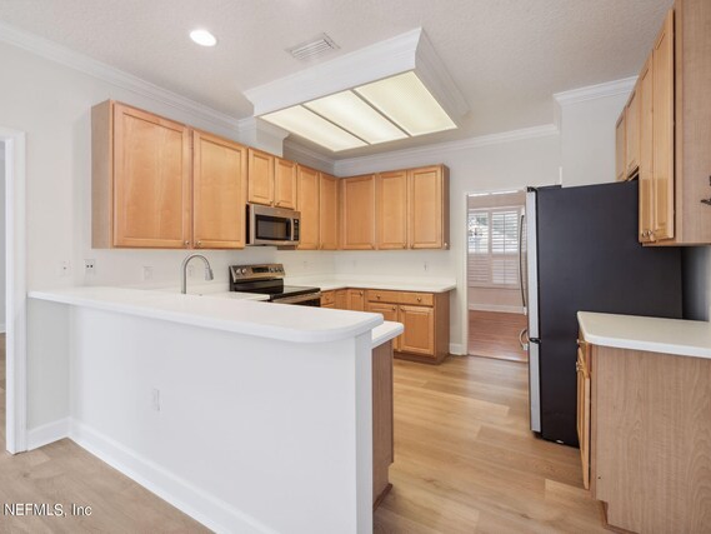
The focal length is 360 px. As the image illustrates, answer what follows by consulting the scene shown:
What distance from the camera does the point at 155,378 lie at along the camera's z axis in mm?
1913

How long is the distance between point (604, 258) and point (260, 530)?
2395 millimetres

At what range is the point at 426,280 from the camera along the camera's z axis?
4.70m

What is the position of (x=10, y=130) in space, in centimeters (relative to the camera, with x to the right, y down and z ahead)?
(-214, -85, 220)

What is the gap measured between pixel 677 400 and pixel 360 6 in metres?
2.49

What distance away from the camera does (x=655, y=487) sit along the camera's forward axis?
1.54 meters

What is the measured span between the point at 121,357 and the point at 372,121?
8.79 feet

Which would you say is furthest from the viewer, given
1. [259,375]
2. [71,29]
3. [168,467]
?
[71,29]

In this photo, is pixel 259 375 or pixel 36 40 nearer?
pixel 259 375

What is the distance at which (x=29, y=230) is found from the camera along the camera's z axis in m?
2.28

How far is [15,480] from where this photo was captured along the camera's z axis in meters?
2.00

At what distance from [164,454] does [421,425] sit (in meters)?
1.71

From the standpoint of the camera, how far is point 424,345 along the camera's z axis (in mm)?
4086

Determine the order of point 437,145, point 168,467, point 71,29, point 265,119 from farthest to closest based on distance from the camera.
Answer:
point 437,145 > point 265,119 > point 71,29 > point 168,467

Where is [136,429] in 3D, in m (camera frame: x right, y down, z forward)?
(-1.26, 0.93, 2.03)

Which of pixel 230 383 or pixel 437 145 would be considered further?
pixel 437 145

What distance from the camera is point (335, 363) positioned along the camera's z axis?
4.30 feet

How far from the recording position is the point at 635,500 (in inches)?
62.5

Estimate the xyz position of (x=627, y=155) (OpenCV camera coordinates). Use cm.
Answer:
(187, -76, 245)

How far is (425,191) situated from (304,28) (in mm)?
2516

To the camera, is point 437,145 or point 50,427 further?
point 437,145

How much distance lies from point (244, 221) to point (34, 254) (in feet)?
5.12

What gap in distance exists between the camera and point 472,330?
19.7 feet
